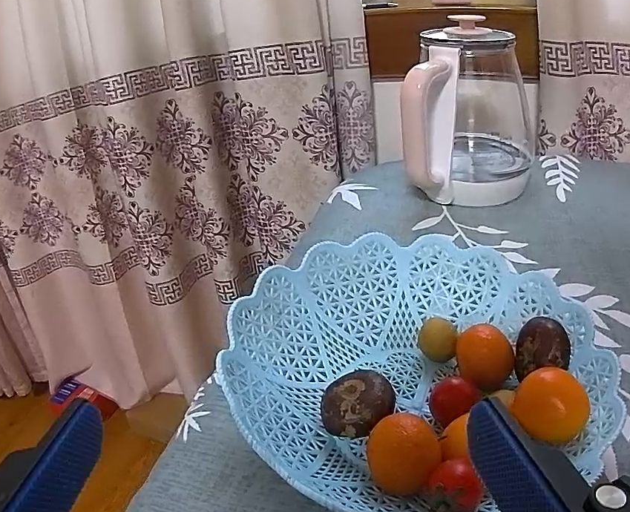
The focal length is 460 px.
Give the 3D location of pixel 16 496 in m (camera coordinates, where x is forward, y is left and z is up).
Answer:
(0.062, 0.054, -0.044)

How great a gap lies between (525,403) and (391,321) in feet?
0.399

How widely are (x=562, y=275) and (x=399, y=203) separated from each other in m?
0.201

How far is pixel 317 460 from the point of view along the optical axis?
0.695ft

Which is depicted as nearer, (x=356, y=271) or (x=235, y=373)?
(x=235, y=373)

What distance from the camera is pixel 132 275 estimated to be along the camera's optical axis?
3.336ft

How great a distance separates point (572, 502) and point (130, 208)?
2.756 feet

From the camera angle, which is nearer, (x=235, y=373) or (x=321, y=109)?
(x=235, y=373)

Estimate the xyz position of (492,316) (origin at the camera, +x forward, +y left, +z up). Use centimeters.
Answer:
(29.5, -12.2, -4.0)

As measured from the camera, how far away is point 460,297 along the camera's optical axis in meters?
0.308

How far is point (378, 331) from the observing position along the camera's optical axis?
1.001 feet

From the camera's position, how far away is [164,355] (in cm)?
115.1

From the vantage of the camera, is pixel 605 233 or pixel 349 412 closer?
pixel 349 412

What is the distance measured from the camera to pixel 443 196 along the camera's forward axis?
50.0 centimetres

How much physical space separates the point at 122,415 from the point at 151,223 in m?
0.704

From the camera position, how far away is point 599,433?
181mm

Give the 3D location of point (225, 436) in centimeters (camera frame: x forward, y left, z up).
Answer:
(24.7, 5.1, -10.5)

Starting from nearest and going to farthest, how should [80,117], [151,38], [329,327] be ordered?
[329,327] → [151,38] → [80,117]

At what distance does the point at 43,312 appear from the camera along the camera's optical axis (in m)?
1.087

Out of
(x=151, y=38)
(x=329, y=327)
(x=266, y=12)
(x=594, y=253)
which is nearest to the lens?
(x=329, y=327)

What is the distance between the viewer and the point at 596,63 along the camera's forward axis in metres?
0.548

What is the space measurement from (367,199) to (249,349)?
0.999 feet

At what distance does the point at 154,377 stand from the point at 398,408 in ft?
3.437
